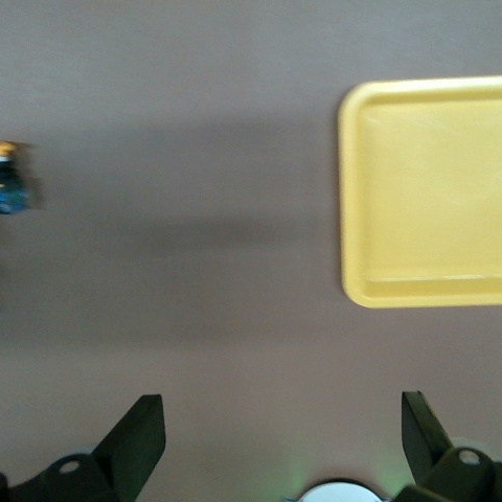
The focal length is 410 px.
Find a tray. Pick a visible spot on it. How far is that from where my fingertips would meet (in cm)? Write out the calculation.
Where the fingertips would meet: pixel (283, 400), depth ≈ 16.4 cm
Tray: pixel (489, 188), depth ≈ 47.4 cm
Forward = object depth - fingertip depth = 47.4 - 16.4 = 31.0 cm
Right of the fingertips ≈ 22.2 cm
Down from the fingertips ≈ -13.5 cm
Straight-line distance = √(forward² + right² + down²) = √(31.0² + 22.2² + (-13.5)²) = 40.4 cm
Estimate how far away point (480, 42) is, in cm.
41.6
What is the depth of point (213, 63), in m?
0.431
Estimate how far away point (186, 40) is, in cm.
42.3
